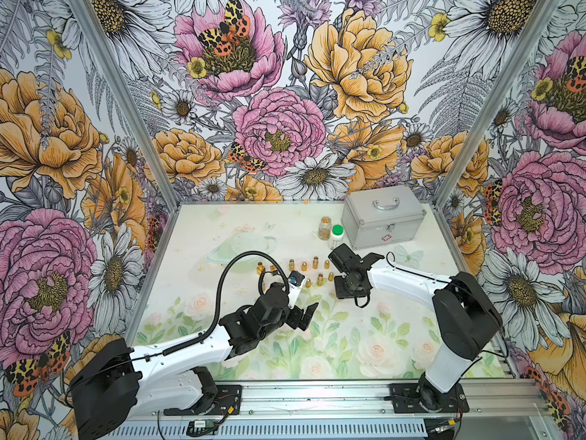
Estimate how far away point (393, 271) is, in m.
0.61
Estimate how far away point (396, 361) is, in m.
0.82
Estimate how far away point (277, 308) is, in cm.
59.8
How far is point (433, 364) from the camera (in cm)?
62.0
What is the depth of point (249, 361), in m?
0.82
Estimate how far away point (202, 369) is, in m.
0.69
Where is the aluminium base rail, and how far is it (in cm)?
(278, 412), 73.9 cm
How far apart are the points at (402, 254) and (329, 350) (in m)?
0.47
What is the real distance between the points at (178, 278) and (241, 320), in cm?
48.7
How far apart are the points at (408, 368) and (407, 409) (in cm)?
11.4
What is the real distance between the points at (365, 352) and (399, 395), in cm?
13.5
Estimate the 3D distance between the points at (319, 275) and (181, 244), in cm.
56.5
